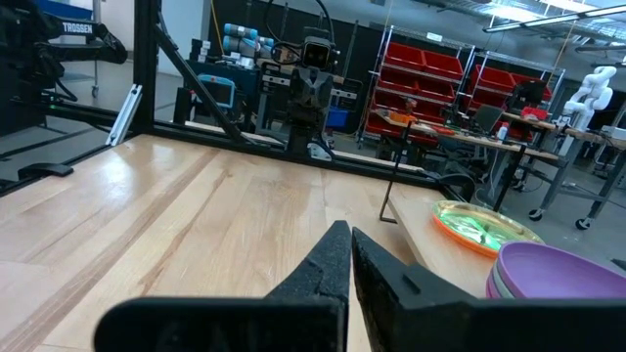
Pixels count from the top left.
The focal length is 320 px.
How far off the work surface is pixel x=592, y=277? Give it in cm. Its height is 8.8 cm.
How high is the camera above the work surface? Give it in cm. The camera is at 23.4 cm.
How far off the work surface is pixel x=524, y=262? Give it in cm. Its height is 9.4 cm.
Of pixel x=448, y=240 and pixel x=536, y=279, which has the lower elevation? Pixel x=448, y=240 is lower.
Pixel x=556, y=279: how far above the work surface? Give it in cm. It's 8.1 cm up.
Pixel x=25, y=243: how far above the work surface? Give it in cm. Its height is 0.0 cm.
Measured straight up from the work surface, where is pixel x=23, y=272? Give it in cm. It's 0.0 cm up.
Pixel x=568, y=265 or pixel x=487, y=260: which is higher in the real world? Pixel x=568, y=265 is higher.
